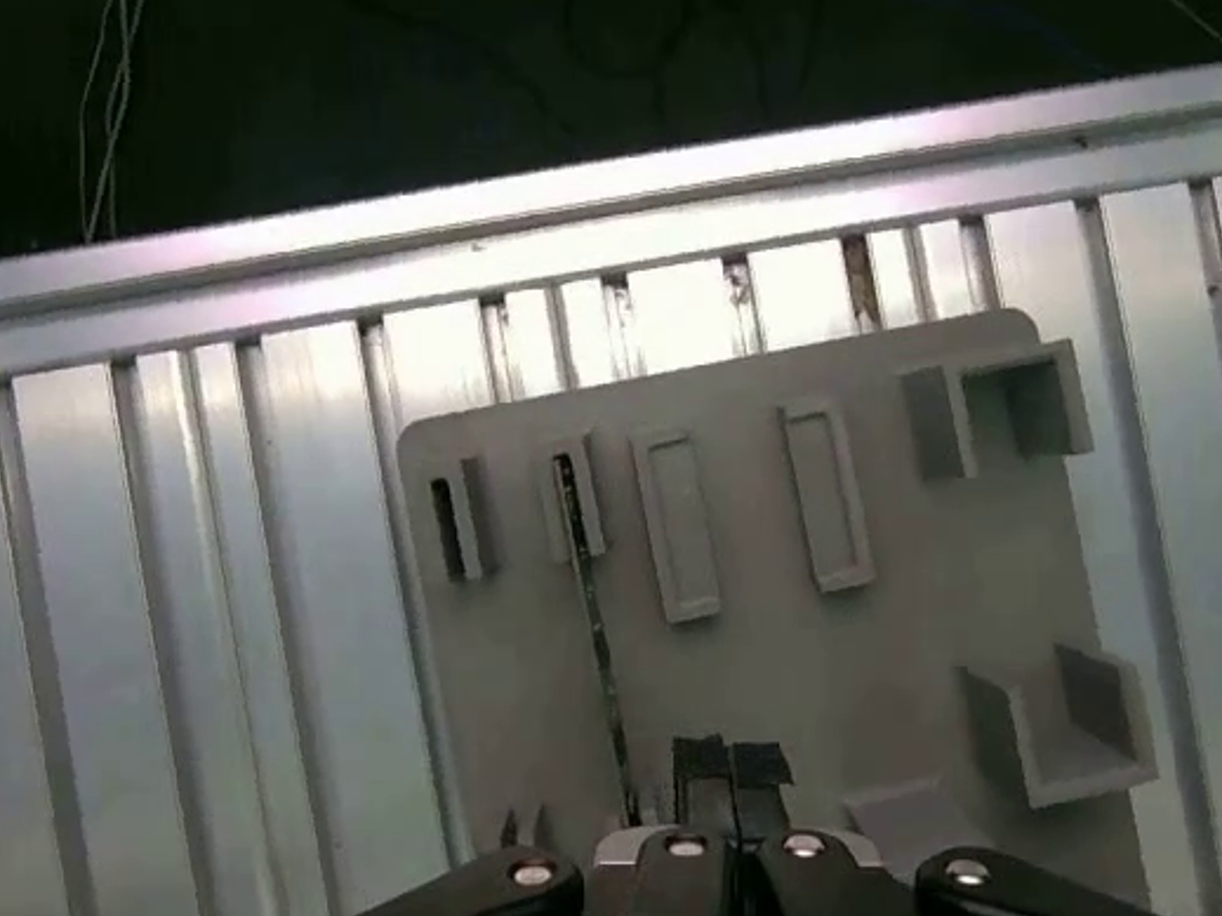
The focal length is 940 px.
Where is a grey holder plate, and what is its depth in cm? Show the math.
Location: (837, 542)
Endpoints: (451, 720), (1089, 598)
Size in the image = √((1089 - 451)² + (720 - 598)²) = 650 px
True size ≈ 20.6 cm
Distance from the camera = focal length · true size / size in the image = 940 · 20.6 / 650 = 29.8 cm
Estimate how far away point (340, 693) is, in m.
0.30
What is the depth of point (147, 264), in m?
0.30
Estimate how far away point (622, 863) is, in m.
0.12
